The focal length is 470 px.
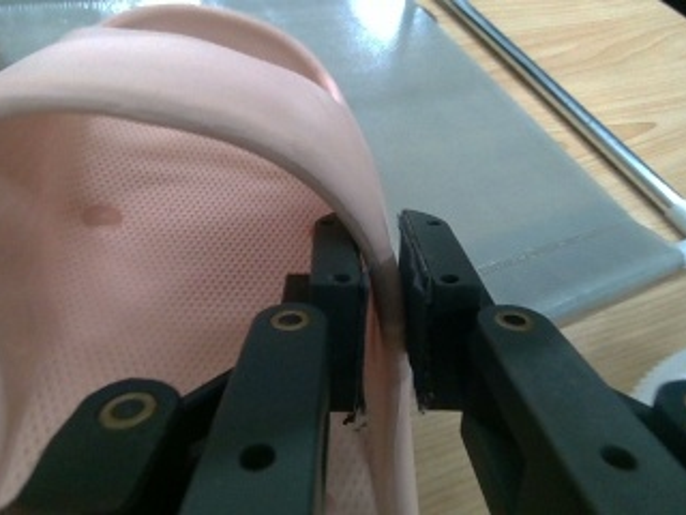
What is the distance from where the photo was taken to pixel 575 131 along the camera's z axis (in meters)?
0.249

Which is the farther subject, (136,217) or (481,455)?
(136,217)

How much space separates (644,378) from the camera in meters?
0.148

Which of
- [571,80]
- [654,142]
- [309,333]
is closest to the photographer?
[309,333]

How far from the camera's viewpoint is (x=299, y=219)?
0.137 m

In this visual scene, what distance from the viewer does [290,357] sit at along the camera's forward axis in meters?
0.067

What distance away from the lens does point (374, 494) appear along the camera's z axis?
0.105 m

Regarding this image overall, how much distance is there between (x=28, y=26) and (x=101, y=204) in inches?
6.29

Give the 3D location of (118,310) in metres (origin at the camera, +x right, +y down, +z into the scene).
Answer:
(-0.059, 0.014, 0.124)

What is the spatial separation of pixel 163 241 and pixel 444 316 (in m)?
0.084

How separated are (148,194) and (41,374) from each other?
0.054 metres

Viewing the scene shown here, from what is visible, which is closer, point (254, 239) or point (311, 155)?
point (311, 155)

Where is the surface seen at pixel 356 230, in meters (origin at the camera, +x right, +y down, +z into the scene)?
(0.003, -0.005, 0.093)

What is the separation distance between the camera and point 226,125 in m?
0.070

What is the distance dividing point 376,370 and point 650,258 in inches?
5.87

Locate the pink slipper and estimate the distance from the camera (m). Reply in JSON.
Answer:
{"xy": [159, 247], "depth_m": 0.128}

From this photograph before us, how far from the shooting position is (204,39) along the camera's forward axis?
0.161 m

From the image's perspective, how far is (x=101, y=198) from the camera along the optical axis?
0.423 feet
